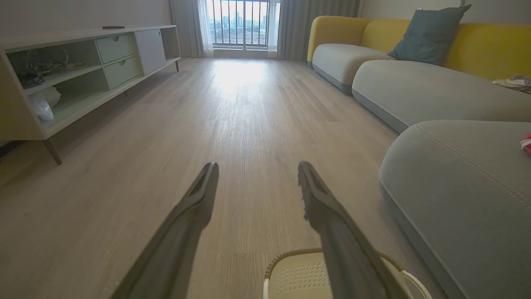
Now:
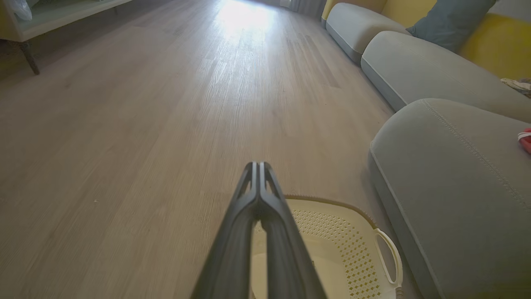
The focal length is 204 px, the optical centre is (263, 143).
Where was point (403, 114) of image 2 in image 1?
[401, 142]
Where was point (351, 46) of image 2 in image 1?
[340, 80]
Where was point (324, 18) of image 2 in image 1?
[310, 60]
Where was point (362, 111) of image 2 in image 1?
[365, 140]
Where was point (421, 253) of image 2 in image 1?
[459, 287]
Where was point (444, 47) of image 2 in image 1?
[428, 62]
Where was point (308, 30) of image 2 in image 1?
[297, 73]
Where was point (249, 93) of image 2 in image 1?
[252, 144]
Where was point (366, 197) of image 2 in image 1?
[389, 231]
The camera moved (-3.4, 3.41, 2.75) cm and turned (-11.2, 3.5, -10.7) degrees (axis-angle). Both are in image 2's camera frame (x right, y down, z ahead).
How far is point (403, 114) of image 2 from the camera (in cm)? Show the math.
In image 1: (401, 142)
Lens distortion: small
With the camera's turn undone = (401, 142) rotated by (11.2, -3.5, 10.7) degrees = (386, 127)
Shift in x = 386 - 403 = -17 px
Pixels from centre = 386 - 263 = 123 px
Depth = (focal length * move right - pixels from centre * move ahead) / shift = (204 * (-3.4) - 123 * 2.75) / (-17) = (-693.6 - 338.25) / (-17) = -1031.85 / (-17) = 60.7 cm
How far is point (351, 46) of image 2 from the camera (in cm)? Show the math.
In image 1: (340, 80)
Lens distortion: small
With the camera's turn undone = (340, 80) rotated by (11.2, -3.5, 10.7) degrees = (346, 51)
Shift in x = 346 - 351 = -5 px, too small to triangulate
Estimated depth: about 171.9 cm
